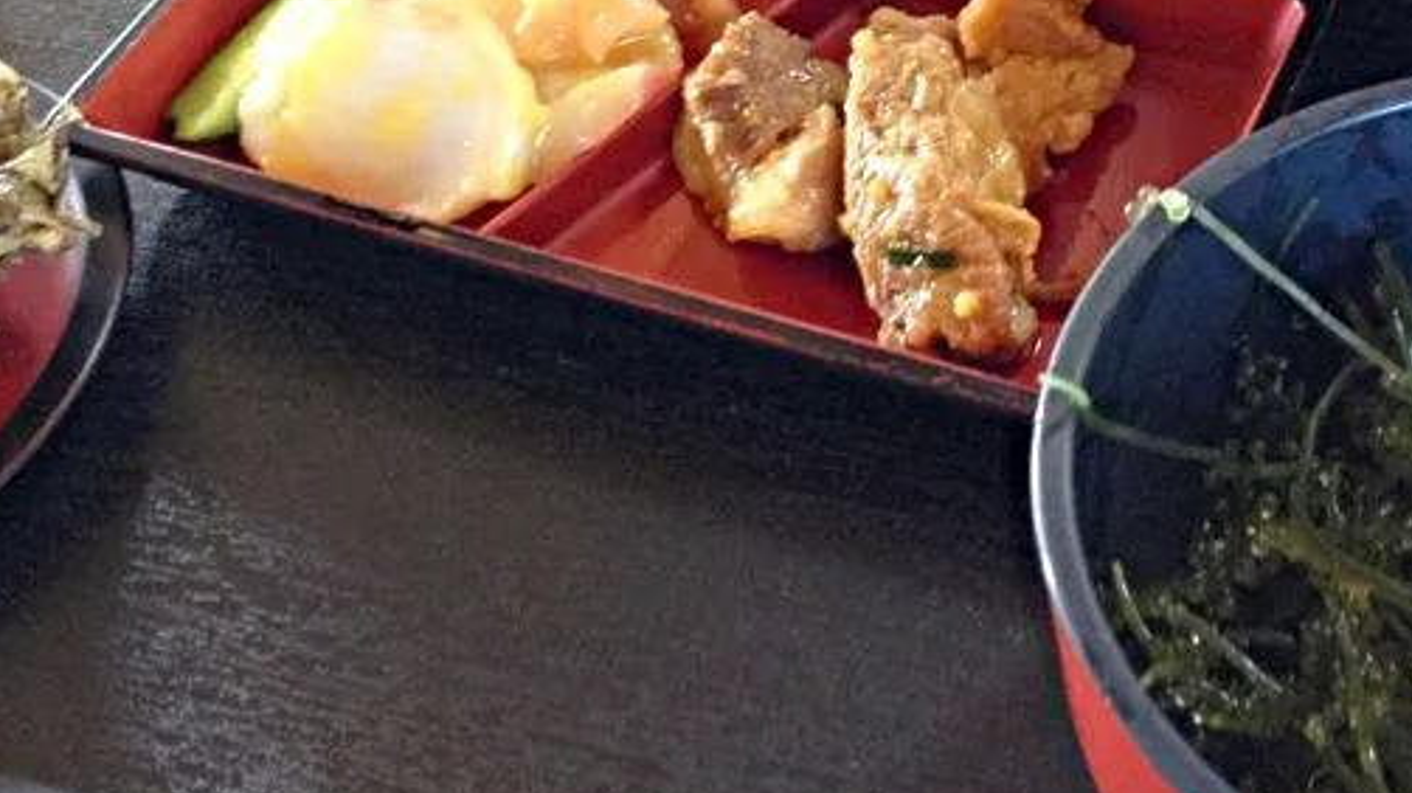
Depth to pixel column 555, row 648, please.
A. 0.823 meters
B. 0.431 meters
B.
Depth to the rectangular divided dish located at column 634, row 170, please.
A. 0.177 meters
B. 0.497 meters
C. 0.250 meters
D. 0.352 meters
B.
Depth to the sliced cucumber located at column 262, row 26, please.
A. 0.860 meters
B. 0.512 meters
B.
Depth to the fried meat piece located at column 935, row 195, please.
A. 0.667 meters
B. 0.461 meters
B.
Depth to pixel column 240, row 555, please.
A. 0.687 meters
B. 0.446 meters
B.
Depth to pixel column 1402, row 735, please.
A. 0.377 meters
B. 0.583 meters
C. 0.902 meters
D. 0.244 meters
A.
